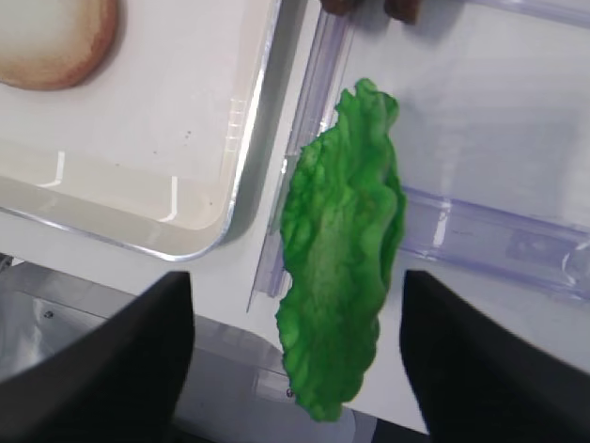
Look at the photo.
If you measured straight from point x=271, y=96 to point x=79, y=297 with a ruler, what would you get?
Looks like 42.4 centimeters.

Please determine whether point x=79, y=297 is closer to the camera than point x=243, y=289. Answer yes or no.
No

What's the straight distance from point x=243, y=289 over to point x=567, y=175?
The distance is about 17.6 centimeters.

Estimate how far from the lens point x=567, y=175 is.
About 22.2 centimeters.

At what distance from the camera does point x=1, y=97 appear?
Its depth is about 25.8 centimeters.

How far would I have to move to get from point x=1, y=97 to point x=406, y=239 in a straight line?
Estimated: 23.7 centimeters.

Say whether point x=460, y=256 is located less than 15 centimeters from the camera that shot this. Answer yes or no.
No

the depth at point x=406, y=239?
Roughly 24.0 centimeters from the viewpoint.

